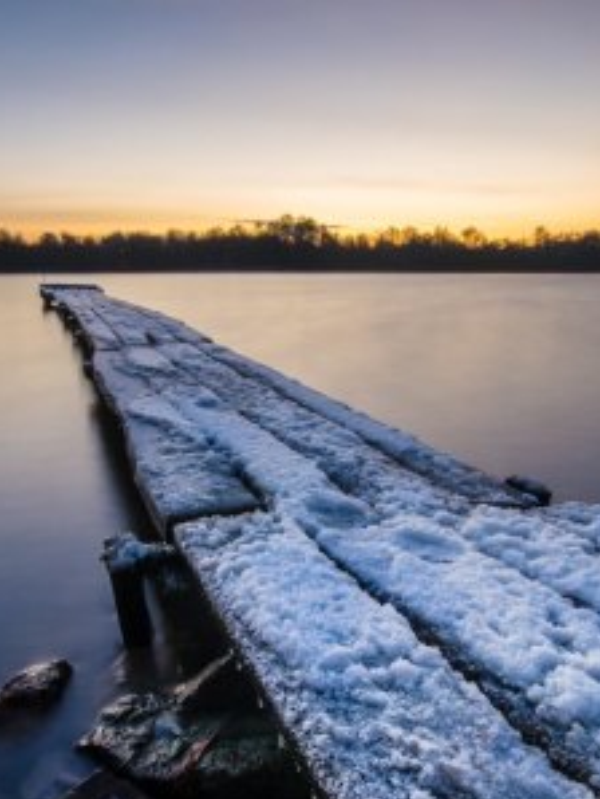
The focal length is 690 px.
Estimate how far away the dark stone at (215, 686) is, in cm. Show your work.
Opposite edges: (171, 692), (258, 692)
Real size ≈ 38.9 cm
Size in the image = 258 - 171 = 87 px
Distance = focal length * real size / size in the image = 690 * 38.9 / 87 = 308.5 cm
